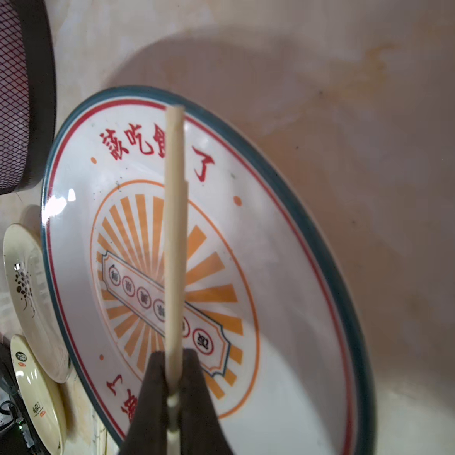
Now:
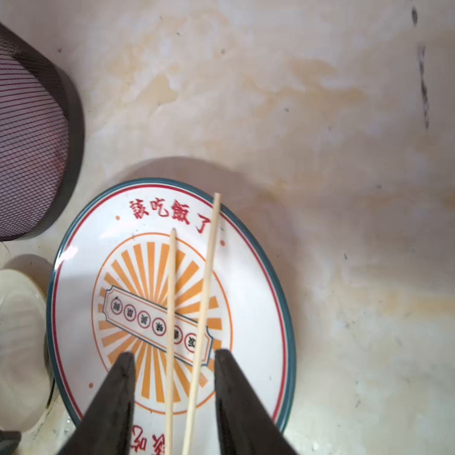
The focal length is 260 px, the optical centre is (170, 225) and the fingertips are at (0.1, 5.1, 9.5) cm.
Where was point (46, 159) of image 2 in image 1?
[5, 86]
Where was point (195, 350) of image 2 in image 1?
[206, 350]
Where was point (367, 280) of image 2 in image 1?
out of view
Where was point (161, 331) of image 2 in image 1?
[163, 317]
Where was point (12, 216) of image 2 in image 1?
out of view
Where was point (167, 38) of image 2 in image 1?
out of view
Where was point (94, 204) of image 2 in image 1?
[59, 144]
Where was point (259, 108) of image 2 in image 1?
out of view
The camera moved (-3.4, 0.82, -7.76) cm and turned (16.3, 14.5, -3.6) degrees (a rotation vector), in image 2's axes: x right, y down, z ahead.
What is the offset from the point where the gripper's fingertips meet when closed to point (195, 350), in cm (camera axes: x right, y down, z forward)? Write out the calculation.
In image 1: (206, 350)
Lens distortion: small
With the camera's turn undone = (206, 350) rotated by (-16.3, -14.5, 3.6) degrees = (128, 460)
Disparity in y = 460 - 350 = 110 px
Pixels from centre = 460 - 225 = 235 px
Depth = (focal length · move down - pixels from centre · move ahead) / disparity = (260 · 0.82 - 235 · (-7.76)) / 110 = (213.2 - (-1823.6)) / 110 = 2036.8 / 110 = 18.5 cm
Right of the camera ≈ 1.8 cm
Down from the camera ≈ 8.3 cm
From the fingertips = (right, down, depth) - fingertips = (1.8, 8.3, 18.5) - (0.1, 5.1, 9.5) = (1.7, 3.2, 9.0) cm
Between the fingers? no
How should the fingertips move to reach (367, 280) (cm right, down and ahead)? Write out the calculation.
In image 1: out of view, so can't triangulate
Estimated depth ≈ 14.2 cm
Right of the camera ≈ 10.7 cm
Down from the camera ≈ 2.8 cm
From the fingertips = (right, down, depth) - fingertips = (10.7, 2.8, 14.2) - (0.1, 5.1, 9.5) = (10.6, -2.3, 4.7) cm
Between the fingers? no
